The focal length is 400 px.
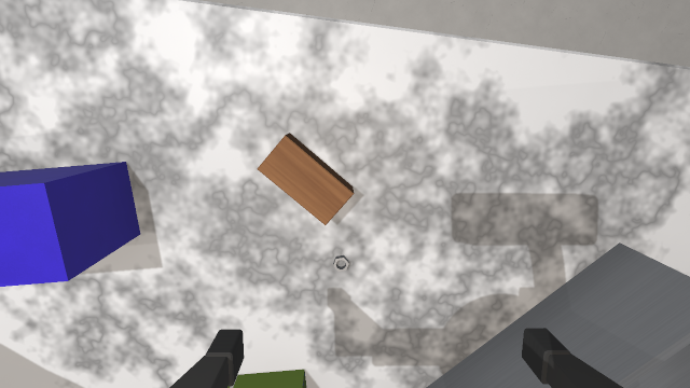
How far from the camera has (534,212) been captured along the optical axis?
0.28 metres

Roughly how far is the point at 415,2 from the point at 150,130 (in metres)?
1.03

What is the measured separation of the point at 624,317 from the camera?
23.5 cm

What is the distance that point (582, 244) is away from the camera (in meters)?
0.28

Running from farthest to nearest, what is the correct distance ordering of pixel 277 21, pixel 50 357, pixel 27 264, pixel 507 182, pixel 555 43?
pixel 555 43
pixel 50 357
pixel 507 182
pixel 277 21
pixel 27 264

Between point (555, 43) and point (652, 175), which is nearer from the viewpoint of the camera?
point (652, 175)

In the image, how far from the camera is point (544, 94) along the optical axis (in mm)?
261

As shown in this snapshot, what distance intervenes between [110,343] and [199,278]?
0.278 feet

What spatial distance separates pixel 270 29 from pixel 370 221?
139mm

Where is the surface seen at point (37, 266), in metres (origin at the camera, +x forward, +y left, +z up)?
(0.200, 0.153, -0.036)

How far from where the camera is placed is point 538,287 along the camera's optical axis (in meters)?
0.29

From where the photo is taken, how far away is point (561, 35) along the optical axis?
1.13 metres

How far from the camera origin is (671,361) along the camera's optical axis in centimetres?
30.1

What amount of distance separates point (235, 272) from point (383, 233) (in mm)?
107

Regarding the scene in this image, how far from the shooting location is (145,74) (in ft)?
0.83

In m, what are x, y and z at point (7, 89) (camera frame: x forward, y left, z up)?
(0.254, 0.214, 0.066)

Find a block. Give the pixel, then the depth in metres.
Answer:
(306, 178), 0.245 metres

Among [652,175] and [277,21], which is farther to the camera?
[652,175]

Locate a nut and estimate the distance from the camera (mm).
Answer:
(341,267), 281 mm
